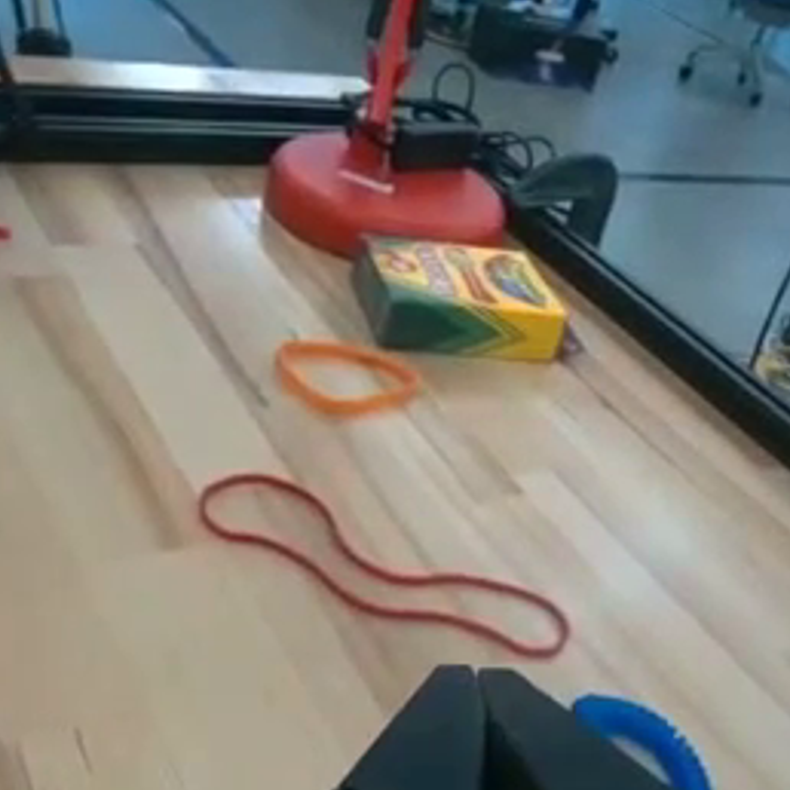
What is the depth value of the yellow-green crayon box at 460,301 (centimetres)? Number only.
49.3
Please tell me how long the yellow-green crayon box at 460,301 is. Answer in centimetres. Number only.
10.7
